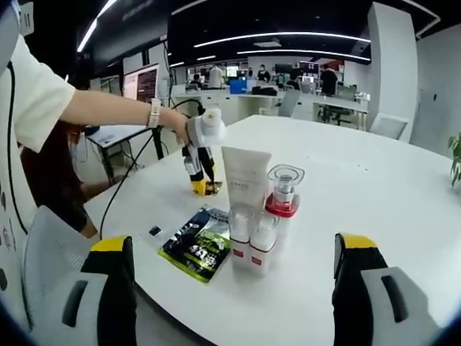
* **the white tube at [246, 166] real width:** 0.052 metres.
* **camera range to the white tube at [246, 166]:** 0.201 metres.
